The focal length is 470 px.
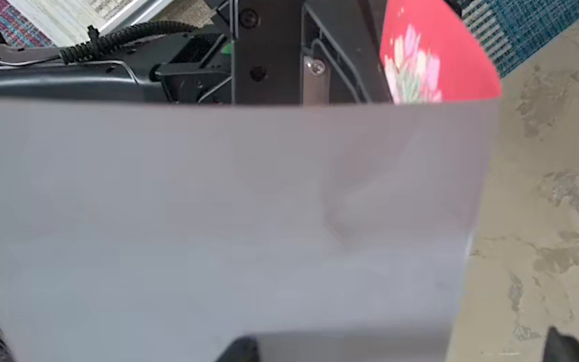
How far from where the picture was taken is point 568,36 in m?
0.600

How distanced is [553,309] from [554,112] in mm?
250

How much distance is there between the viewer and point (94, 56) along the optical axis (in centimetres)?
35.6

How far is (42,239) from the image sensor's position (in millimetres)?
97

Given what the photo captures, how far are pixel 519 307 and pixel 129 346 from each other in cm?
40.6

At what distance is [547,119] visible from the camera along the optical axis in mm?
535

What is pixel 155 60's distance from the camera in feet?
1.066

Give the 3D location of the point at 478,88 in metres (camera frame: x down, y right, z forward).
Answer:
(-0.017, 0.037, 0.087)

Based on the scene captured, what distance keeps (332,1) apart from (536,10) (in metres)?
0.645

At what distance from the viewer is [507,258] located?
1.531 ft

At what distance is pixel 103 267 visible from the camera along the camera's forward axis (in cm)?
9.9

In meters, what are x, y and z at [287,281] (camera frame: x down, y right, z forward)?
(0.017, 0.001, 0.097)

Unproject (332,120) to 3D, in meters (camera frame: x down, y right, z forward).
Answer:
(-0.010, 0.007, 0.080)

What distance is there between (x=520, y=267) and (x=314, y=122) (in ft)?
1.436

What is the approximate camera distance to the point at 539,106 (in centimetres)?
56.3

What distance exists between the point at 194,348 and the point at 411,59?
3.18 inches

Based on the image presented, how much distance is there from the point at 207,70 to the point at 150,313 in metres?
0.210

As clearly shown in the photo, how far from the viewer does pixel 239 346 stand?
9.9 centimetres
